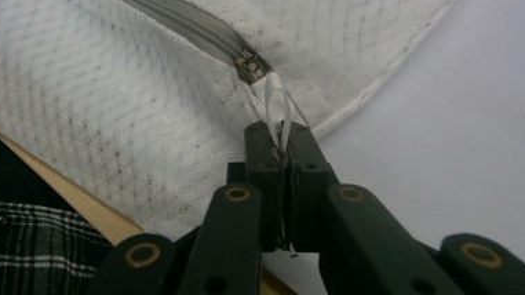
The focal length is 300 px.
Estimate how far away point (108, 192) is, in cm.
12.8
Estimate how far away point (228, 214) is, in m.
0.064
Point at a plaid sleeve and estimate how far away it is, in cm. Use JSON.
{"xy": [33, 250], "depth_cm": 17.5}
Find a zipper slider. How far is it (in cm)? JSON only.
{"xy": [248, 64], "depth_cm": 12.0}
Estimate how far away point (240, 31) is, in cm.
12.1
